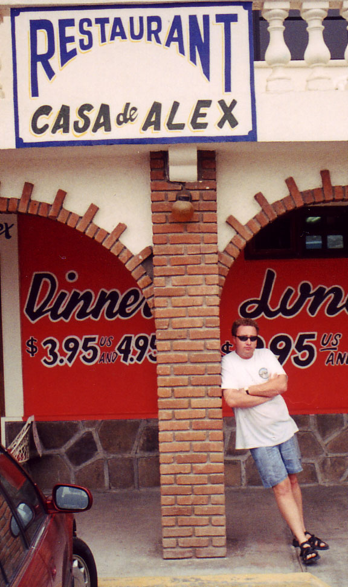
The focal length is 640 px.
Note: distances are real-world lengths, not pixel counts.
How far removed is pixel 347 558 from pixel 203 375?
172 centimetres

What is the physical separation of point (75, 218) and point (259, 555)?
2893 mm

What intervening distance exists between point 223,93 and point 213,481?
2.82 m

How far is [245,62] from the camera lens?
4.54 metres

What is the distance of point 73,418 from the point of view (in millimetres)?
6480

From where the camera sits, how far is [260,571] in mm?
4562

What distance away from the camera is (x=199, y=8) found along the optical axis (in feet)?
14.8

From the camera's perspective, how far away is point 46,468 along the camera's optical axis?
652cm

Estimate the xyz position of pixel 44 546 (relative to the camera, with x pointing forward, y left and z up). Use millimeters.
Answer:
(2846, 573, -1118)

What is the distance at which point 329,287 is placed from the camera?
6441mm

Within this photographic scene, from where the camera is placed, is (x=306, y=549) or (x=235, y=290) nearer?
(x=306, y=549)

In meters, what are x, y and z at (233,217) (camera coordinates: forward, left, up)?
(4.90, -0.45, 0.58)

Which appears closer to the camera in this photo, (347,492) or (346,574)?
(346,574)

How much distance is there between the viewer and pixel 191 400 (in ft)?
15.7

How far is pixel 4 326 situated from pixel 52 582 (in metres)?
4.06

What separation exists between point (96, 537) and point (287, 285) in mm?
2961

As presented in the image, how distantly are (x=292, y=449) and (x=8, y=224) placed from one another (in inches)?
140

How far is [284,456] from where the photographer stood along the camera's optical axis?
15.5 ft

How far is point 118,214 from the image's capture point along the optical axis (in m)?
4.90

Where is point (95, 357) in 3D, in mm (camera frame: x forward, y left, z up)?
(6500, 796, -644)
